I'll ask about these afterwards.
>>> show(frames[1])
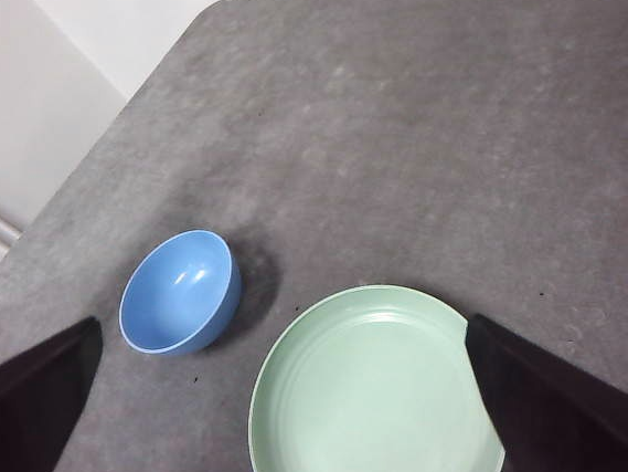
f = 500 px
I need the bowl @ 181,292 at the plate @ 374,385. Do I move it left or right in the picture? right
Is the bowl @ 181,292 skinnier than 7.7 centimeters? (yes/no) No
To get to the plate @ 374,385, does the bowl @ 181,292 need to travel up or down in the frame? down
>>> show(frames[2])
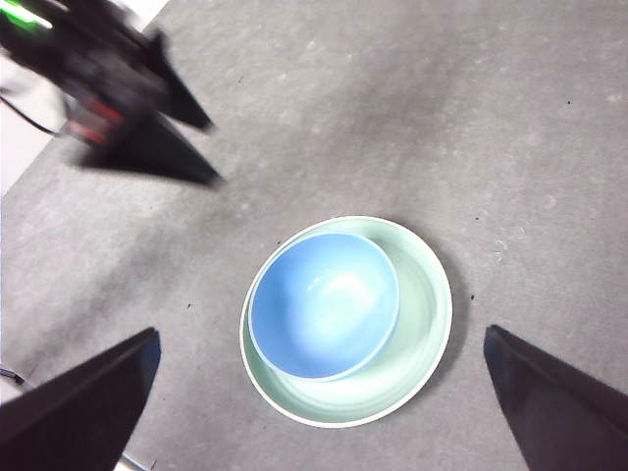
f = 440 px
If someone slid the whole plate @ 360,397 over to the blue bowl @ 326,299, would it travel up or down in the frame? up
